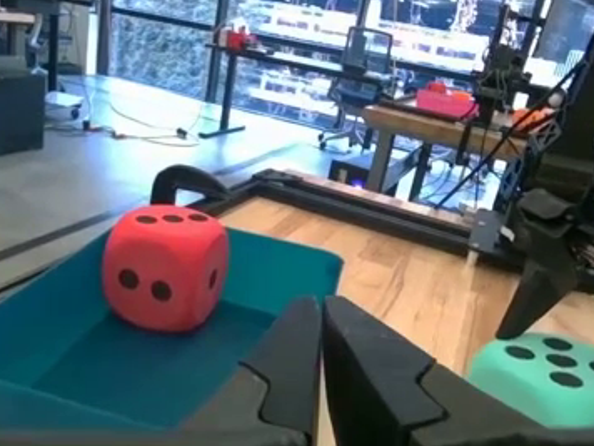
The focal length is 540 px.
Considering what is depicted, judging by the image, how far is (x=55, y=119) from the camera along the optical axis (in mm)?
4299

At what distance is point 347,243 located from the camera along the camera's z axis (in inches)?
26.91

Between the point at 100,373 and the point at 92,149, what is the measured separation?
3741 millimetres

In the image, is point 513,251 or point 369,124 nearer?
point 513,251

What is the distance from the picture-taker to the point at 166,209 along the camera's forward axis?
444 millimetres

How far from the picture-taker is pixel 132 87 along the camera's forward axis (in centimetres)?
494.7

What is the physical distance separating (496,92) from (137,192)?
82.23 inches

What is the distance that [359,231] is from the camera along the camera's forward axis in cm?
73.1

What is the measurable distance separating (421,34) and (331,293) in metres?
4.101

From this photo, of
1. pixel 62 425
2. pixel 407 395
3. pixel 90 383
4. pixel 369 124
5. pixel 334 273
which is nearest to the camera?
pixel 407 395

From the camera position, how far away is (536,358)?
12.89 inches

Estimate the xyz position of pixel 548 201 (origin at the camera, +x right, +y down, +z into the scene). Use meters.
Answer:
(0.164, -0.014, 0.360)

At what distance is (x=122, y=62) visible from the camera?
4916 mm

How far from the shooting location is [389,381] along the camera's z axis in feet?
0.231

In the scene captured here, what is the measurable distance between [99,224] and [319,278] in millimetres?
2412

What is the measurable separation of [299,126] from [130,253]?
4269 millimetres

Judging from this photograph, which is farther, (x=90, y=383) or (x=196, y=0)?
(x=196, y=0)

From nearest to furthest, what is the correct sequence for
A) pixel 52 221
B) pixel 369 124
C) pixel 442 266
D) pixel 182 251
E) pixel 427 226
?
1. pixel 182 251
2. pixel 442 266
3. pixel 427 226
4. pixel 369 124
5. pixel 52 221

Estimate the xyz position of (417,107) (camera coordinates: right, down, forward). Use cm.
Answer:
(45.2, -43.4, 205.3)

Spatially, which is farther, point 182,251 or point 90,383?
point 182,251

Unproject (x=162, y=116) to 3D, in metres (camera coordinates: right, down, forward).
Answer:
(-1.205, -0.955, 4.783)

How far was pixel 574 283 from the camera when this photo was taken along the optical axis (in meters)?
0.366

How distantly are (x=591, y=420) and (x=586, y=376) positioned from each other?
0.095 ft
